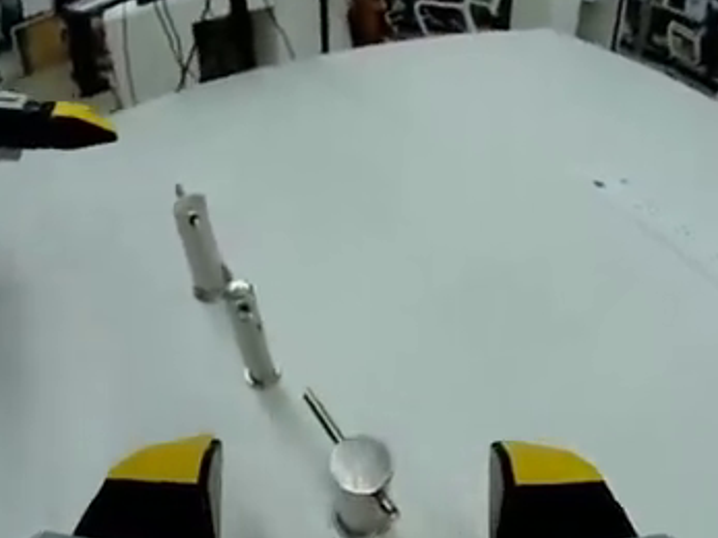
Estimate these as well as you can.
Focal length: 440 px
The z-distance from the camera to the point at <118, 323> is 9.6 inches.
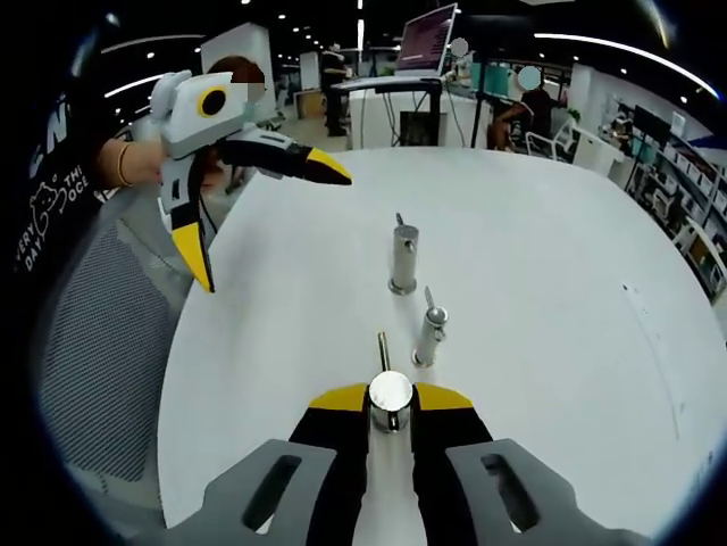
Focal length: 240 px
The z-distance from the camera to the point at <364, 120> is 64.8 inches.
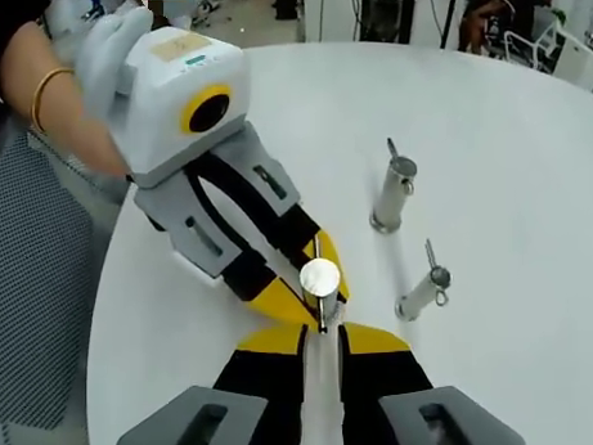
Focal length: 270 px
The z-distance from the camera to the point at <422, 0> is 48.9 inches.
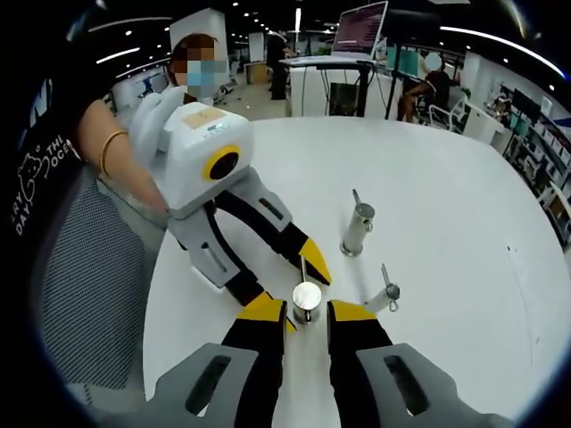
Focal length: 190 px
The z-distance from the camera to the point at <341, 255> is 8.0 inches.
